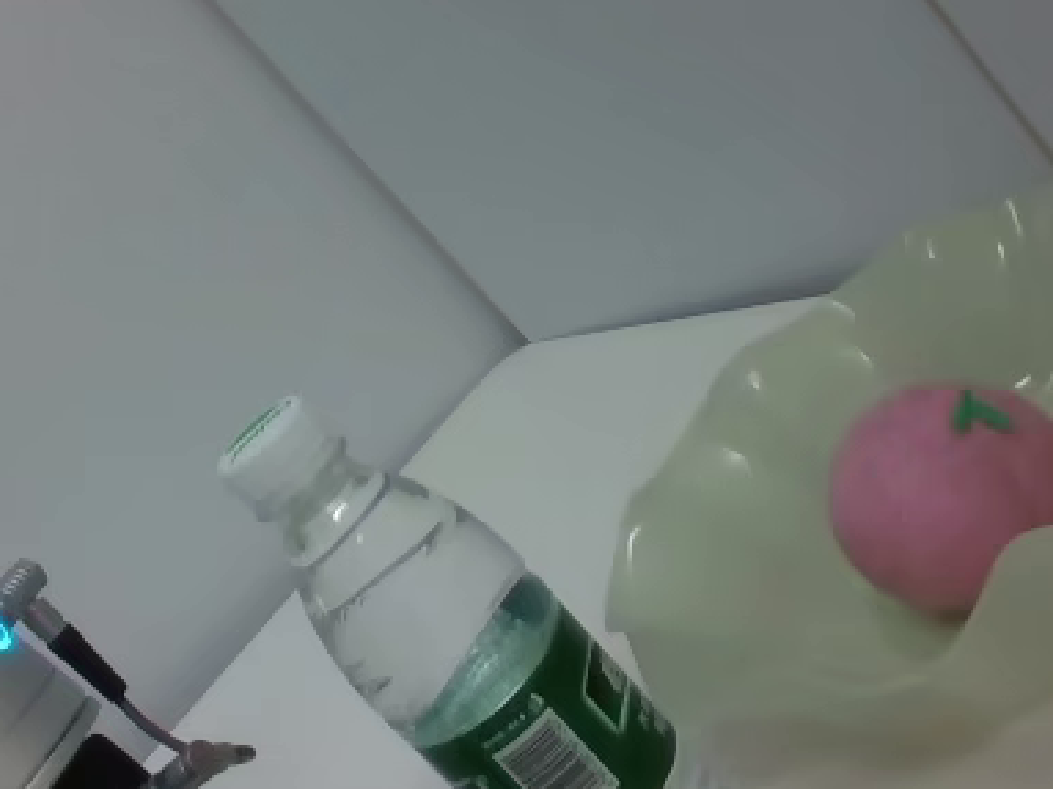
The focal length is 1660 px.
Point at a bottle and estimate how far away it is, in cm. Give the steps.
Position in the image: (501, 707)
Opposite edges: (393, 728), (545, 585)
Span in the image = √((545 - 393)² + (728 - 585)²) = 209 px
Real span ≈ 5.8 cm
Depth = focal length × real span / span in the image = 1660 × 5.8 / 209 = 46.1 cm
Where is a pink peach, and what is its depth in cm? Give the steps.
Position in the image: (955, 490)
Opposite edges: (855, 567), (1036, 407)
Span in the image = √((1036 - 855)² + (567 - 407)²) = 242 px
Real span ≈ 6.6 cm
Depth = focal length × real span / span in the image = 1660 × 6.6 / 242 = 45.3 cm
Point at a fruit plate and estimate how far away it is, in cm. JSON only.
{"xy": [762, 597], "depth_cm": 52.5}
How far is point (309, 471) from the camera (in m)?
0.45
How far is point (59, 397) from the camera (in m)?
0.89
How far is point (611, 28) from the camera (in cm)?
70.0
